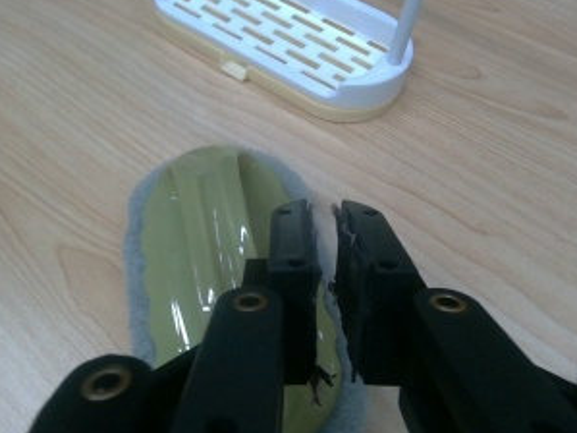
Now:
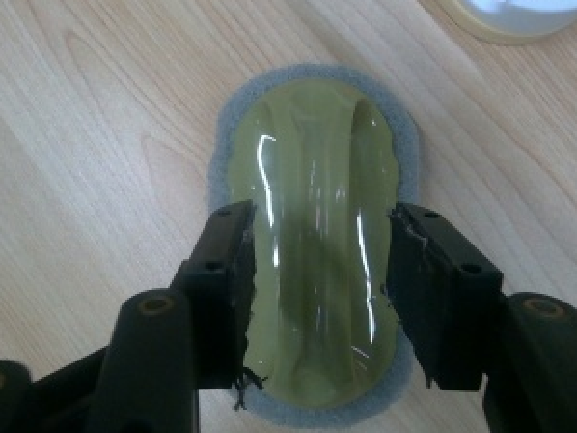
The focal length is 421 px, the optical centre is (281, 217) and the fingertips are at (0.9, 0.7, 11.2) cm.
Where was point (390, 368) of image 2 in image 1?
[341, 393]
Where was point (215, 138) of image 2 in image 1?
[127, 220]
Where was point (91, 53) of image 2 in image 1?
[9, 190]
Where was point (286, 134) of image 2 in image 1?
[186, 189]
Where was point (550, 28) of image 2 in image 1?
[382, 100]
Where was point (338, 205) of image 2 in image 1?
[244, 242]
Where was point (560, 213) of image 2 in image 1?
[449, 228]
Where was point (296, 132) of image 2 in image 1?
[194, 186]
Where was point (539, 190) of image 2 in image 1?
[423, 214]
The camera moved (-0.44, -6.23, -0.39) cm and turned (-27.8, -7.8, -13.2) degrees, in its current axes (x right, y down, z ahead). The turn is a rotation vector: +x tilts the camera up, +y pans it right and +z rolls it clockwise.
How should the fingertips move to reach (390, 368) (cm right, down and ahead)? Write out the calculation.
Match in image 1: (341, 393)
Lens distortion: small
Without the rotation = (341, 393) rotated by (27.8, 7.8, 13.2) degrees = (377, 197)
Parallax in y = 197 - 368 = -171 px
Pixels from centre = 197 - 217 = -20 px
Depth = (focal length * move down - pixels from centre * move ahead) / parallax = (421 * (-6.23) - (-20) * (-0.39)) / (-171) = (-2622.83 - 7.8) / (-171) = -2630.63 / (-171) = 15.4 cm
Right of the camera = (x - centre x) * depth / focal length = (390 - 281) * 15.4 / 421 = 4.0 cm
Down from the camera = (y - centre y) * depth / focal length = (368 - 217) * 15.4 / 421 = 5.5 cm
From the fingertips = (right, down, depth) - fingertips = (4.0, 5.5, 15.4) - (0.9, 0.7, 11.2) = (3.1, 4.8, 4.2) cm
Between the fingers? no
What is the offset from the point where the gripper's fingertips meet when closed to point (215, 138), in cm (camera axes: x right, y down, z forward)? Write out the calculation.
Match in image 1: (127, 220)
Lens distortion: small
Without the rotation = (127, 220) rotated by (27.8, 7.8, 13.2) degrees = (202, -30)
Parallax in y = -30 - 138 = -168 px
Pixels from centre = -30 - 217 = -247 px
Depth = (focal length * move down - pixels from centre * move ahead) / parallax = (421 * (-6.23) - (-247) * (-0.39)) / (-168) = (-2622.83 - 96.33) / (-168) = -2719.16 / (-168) = 16.2 cm
Right of the camera = (x - centre x) * depth / focal length = (215 - 281) * 16.2 / 421 = -2.5 cm
Down from the camera = (y - centre y) * depth / focal length = (138 - 217) * 16.2 / 421 = -3.0 cm
From the fingertips = (right, down, depth) - fingertips = (-2.5, -3.0, 16.2) - (0.9, 0.7, 11.2) = (-3.4, -3.7, 5.0) cm
Between the fingers? no
